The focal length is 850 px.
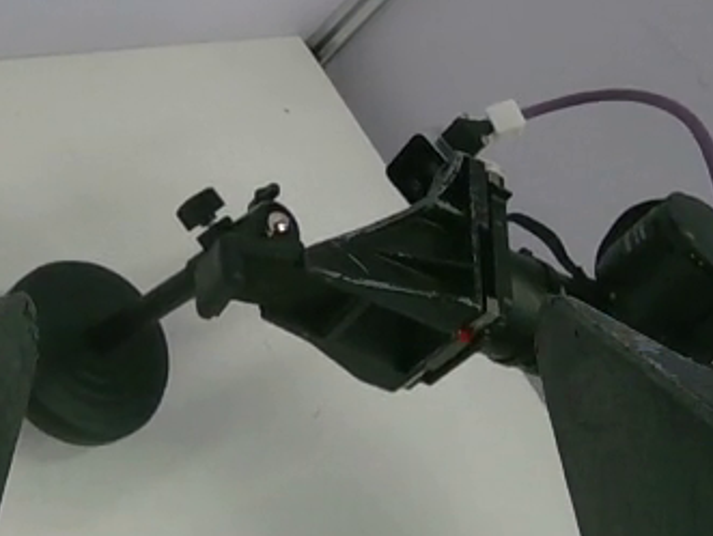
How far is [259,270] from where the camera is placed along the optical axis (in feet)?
1.21

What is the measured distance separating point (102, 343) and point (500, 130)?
262mm

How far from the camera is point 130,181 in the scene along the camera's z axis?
2.132 feet

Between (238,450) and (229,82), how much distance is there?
36.9 centimetres

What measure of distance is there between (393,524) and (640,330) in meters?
0.32

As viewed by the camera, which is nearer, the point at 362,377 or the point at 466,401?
the point at 362,377

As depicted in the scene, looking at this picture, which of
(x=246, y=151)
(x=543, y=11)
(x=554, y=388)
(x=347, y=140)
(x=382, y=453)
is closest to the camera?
(x=554, y=388)

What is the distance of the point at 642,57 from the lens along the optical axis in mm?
784

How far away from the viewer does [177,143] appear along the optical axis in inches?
27.83

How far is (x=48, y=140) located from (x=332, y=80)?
0.43 m

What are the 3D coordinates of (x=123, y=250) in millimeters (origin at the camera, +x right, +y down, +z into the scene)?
(-171, -13, 612)

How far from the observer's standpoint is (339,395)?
0.69 metres

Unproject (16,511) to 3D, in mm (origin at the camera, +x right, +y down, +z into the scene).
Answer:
(-192, 137, 471)

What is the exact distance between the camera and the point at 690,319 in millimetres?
391

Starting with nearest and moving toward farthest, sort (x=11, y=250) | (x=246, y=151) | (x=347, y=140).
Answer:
(x=11, y=250)
(x=246, y=151)
(x=347, y=140)

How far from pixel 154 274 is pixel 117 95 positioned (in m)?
0.17

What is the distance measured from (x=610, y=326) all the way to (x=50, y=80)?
60.9 cm

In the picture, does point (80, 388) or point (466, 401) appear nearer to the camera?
point (80, 388)

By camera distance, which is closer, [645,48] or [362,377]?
[362,377]

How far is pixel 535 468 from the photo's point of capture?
80.3 centimetres

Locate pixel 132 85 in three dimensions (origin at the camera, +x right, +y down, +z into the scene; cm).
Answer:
(-19.3, -15.7, 70.7)

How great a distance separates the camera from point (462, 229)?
1.349ft

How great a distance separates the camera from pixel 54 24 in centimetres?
62.6
